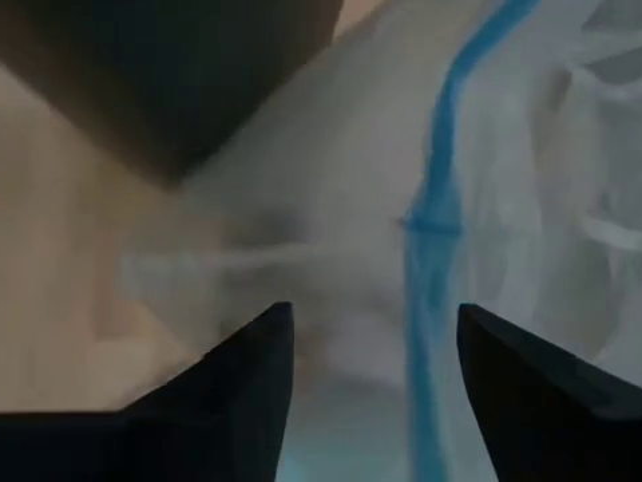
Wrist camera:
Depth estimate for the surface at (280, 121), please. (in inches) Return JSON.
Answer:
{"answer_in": 15.2}
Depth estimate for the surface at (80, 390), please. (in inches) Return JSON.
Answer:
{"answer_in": 12.7}
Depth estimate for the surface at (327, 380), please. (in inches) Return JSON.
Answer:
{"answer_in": 13.8}
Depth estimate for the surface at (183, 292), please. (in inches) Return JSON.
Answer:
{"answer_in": 13.9}
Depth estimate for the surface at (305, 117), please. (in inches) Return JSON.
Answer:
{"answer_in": 15.4}
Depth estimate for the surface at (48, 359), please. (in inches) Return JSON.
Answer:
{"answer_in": 12.9}
